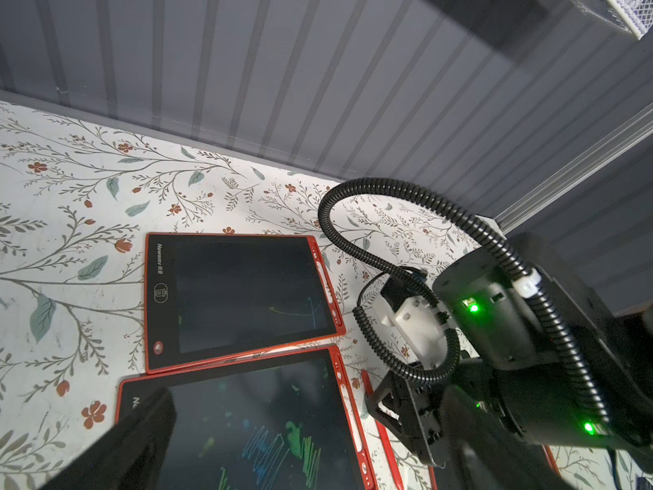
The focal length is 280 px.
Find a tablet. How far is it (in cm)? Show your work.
Location: (239, 293)
Edge pixels: (144, 304), (327, 272)
Apparent size = √((327 − 144)² + (304 − 272)²) = 186 px
Actual size ≈ 22.3 cm
Distance = focal length × actual size ÷ apparent size = 280 × 22.3 ÷ 186 = 33.6 cm
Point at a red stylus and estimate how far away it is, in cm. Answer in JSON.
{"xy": [364, 375], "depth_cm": 32.9}
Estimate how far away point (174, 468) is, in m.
0.214
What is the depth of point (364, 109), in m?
0.462
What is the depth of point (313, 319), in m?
0.339
